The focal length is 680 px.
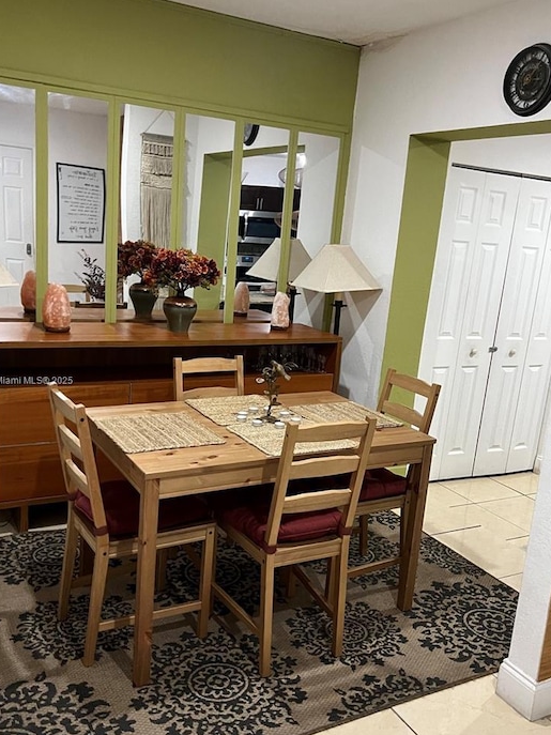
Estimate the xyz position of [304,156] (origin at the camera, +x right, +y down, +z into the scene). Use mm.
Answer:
(184, -1338, 4322)

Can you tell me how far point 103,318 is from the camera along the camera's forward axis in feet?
12.8

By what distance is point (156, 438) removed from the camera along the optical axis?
8.42 feet

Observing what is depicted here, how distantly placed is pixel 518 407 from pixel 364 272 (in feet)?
5.32

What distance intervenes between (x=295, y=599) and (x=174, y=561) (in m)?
0.64

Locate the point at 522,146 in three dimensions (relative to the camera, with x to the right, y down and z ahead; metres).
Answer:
(1.56, -1.39, 4.29)

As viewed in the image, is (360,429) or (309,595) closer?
(360,429)

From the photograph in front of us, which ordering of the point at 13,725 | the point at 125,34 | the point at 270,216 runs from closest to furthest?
the point at 13,725
the point at 125,34
the point at 270,216

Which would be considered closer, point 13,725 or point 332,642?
point 13,725

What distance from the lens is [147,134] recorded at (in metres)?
3.80

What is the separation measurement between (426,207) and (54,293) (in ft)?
7.28

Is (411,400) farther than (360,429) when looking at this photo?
Yes

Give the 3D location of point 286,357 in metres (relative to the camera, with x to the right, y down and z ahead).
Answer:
(0.07, -0.06, 4.27)

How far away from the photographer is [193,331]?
12.9 ft

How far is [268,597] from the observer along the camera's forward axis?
2.47m

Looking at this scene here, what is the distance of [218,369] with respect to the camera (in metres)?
3.34

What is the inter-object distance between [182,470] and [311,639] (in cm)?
100

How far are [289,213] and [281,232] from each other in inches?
5.1

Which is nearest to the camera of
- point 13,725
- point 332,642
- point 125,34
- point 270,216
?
point 13,725

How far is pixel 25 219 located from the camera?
355 cm

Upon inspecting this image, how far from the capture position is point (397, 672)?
2.58 meters

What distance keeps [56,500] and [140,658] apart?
1.31 m

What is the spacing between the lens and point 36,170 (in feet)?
11.6
